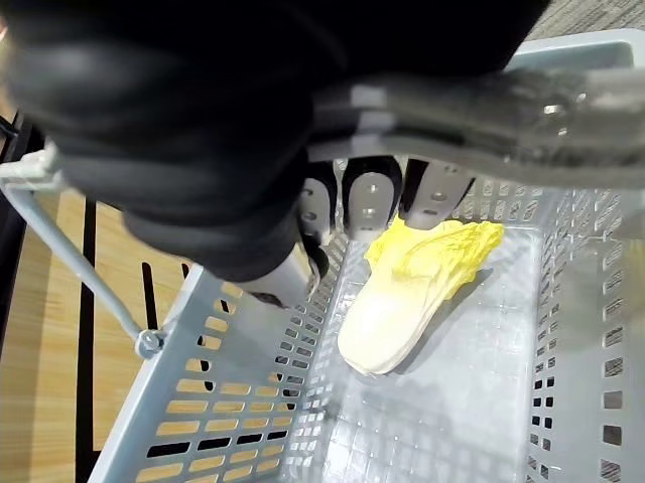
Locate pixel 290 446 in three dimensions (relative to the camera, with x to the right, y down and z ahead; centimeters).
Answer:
(-2.4, 19.4, 30.6)

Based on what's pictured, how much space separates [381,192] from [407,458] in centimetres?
27.4

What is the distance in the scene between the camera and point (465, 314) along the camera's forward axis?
0.940ft

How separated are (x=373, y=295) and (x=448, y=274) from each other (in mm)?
70

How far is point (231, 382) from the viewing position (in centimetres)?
23.2

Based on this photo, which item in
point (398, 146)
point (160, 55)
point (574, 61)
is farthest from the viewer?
point (574, 61)

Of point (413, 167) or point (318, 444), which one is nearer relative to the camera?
point (413, 167)

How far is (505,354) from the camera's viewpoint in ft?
0.859

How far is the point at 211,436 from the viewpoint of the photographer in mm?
220

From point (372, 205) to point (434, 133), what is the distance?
0.033 m

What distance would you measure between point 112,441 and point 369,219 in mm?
181

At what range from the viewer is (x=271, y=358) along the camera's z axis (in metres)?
0.275

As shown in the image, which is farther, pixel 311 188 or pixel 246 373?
pixel 246 373

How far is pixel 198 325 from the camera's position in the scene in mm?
197

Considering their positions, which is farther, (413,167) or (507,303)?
(507,303)

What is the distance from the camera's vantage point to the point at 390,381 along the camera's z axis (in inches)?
11.57

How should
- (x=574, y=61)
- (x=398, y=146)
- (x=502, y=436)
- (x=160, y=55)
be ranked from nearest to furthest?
(x=160, y=55)
(x=398, y=146)
(x=574, y=61)
(x=502, y=436)

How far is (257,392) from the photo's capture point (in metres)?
0.262

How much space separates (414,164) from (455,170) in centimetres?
1.1

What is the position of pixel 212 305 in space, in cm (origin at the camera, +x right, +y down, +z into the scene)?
(-6.9, 3.5, 20.5)

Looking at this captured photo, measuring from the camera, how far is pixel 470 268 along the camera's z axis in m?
0.270

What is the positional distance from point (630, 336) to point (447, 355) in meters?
0.170

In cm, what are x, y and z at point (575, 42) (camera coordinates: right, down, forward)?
(14.0, -11.3, 15.9)
